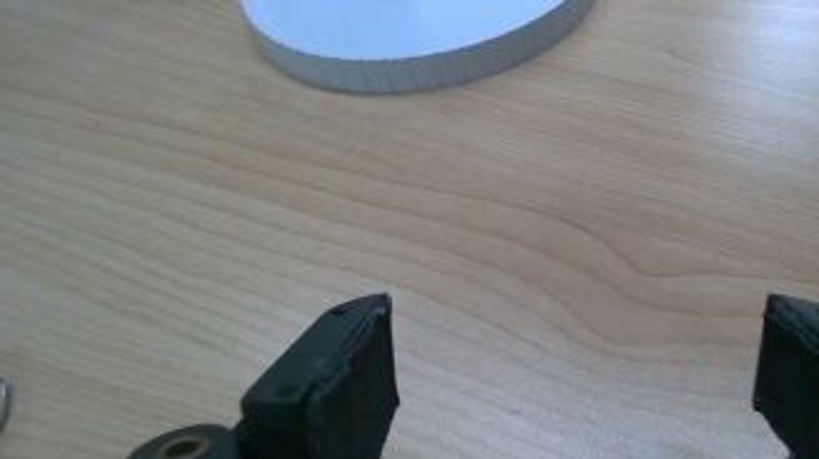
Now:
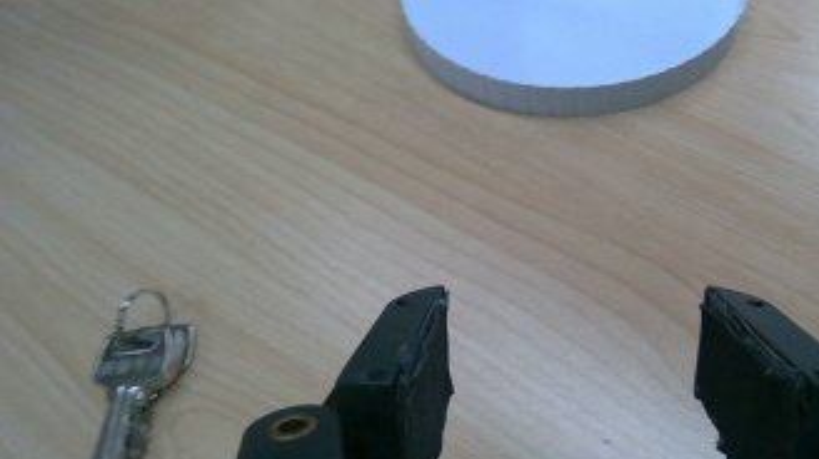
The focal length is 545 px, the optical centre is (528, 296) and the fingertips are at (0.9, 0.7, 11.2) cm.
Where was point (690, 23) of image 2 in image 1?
out of view
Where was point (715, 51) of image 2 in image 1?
[576, 1]
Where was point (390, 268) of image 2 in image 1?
[250, 272]
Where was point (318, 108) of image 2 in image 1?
[160, 125]
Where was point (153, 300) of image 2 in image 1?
out of view
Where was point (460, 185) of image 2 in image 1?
[324, 174]
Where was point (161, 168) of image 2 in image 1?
out of view
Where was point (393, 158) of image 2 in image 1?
[247, 160]
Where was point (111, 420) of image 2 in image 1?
out of view
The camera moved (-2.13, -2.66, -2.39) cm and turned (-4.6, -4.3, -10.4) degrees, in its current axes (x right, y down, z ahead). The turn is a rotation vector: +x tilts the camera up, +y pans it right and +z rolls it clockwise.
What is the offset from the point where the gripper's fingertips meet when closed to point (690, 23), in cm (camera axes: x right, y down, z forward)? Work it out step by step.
Same point in image 1: out of view, so can't triangulate
Estimated depth ≈ 24.4 cm
Right of the camera = (x − centre x) × depth / focal length = (690 − 528) × 24.4 / 545 = 7.3 cm
Down from the camera = (y − centre y) × depth / focal length = (23 − 296) × 24.4 / 545 = -12.2 cm
From the fingertips = (right, down, depth) − fingertips = (7.3, -12.2, 24.4) − (0.9, 0.7, 11.2) = (6.4, -12.9, 13.2) cm
Between the fingers? no
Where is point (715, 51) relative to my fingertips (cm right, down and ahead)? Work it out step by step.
Same point in image 1: (576, 1)
Lens distortion: small
Without the rotation = (576, 1) rotated by (4.6, 4.3, 10.4) degrees = (681, -44)
Disparity in y = -44 − 51 = -95 px
Pixels from centre = -44 − 296 = -340 px
Depth = (focal length × move down − pixels from centre × move ahead) / disparity = (545 × (-2.66) − (-340) × (-2.39)) / (-95) = (-1449.7 − 812.6) / (-95) = -2262.3 / (-95) = 23.8 cm
Right of the camera = (x − centre x) × depth / focal length = (715 − 528) × 23.8 / 545 = 8.2 cm
Down from the camera = (y − centre y) × depth / focal length = (51 − 296) × 23.8 / 545 = -10.7 cm
From the fingertips = (right, down, depth) − fingertips = (8.2, -10.7, 23.8) − (0.9, 0.7, 11.2) = (7.3, -11.4, 12.6) cm
Between the fingers? no
